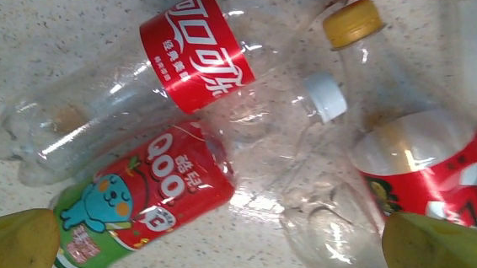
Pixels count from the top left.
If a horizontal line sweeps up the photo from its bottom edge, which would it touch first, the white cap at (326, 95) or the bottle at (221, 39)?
the white cap
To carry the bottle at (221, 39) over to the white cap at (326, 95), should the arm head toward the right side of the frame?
yes
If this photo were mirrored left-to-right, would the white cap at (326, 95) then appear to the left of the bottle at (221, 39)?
yes
